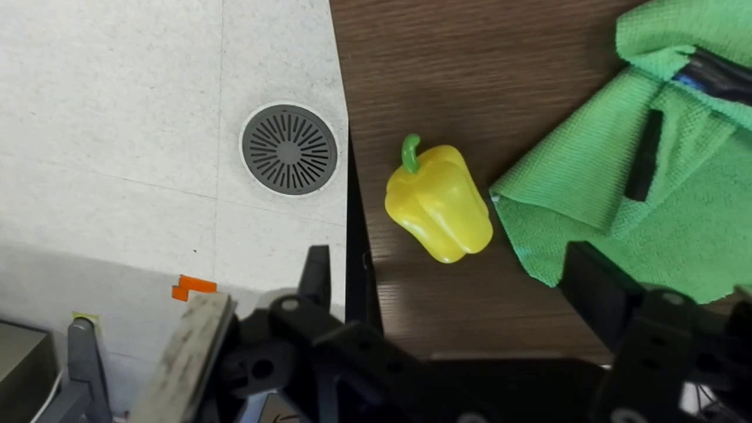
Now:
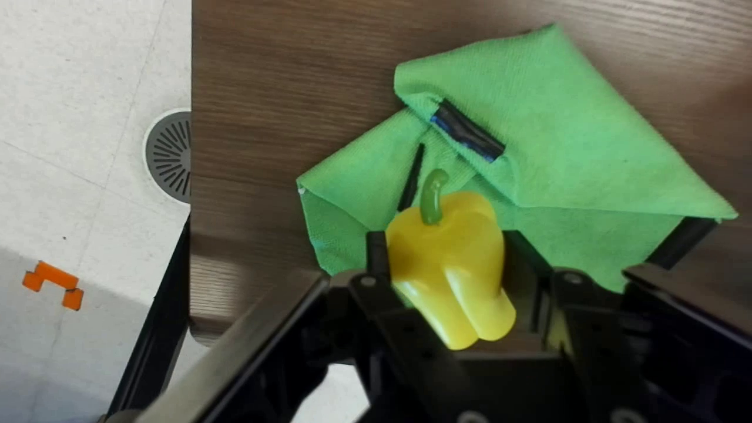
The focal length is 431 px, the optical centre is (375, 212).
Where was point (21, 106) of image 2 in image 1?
[126, 141]
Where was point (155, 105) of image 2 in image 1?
[240, 108]
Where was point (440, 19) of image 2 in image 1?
out of view
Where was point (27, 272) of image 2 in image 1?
[173, 287]
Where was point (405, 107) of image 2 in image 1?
[627, 69]
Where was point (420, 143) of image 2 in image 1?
[653, 109]
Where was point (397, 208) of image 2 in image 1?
[623, 193]
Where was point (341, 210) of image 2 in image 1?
[546, 211]
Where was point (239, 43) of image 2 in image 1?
[397, 47]
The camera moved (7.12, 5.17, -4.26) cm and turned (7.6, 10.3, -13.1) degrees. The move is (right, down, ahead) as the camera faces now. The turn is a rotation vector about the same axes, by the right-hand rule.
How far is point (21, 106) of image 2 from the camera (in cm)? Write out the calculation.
Match in image 1: (126, 141)
Lens distortion: small
With the camera's turn undone = (126, 141) rotated by (-7.6, -10.3, 13.1) degrees = (37, 124)
Disparity in y = 124 - 106 = 18 px
Pixels from centre = 124 - 212 = -88 px
Depth = (focal length * move down - pixels from centre * move ahead) / disparity = (431 * 5.17 - (-88) * (-4.26)) / 18 = (2228.27 - 374.88) / 18 = 1853.39 / 18 = 103.0 cm
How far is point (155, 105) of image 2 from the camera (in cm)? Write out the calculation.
Match in image 1: (240, 108)
Lens distortion: small
With the camera's turn undone = (240, 108) rotated by (-7.6, -10.3, 13.1) degrees = (177, 124)
Disparity in x = 177 - 155 = 22 px
Pixels from centre = 177 - 375 = -198 px
Depth = (focal length * move right - pixels from centre * move ahead) / disparity = (431 * 7.12 - (-198) * (-4.26)) / 22 = (3068.72 - 843.48) / 22 = 2225.24 / 22 = 101.1 cm
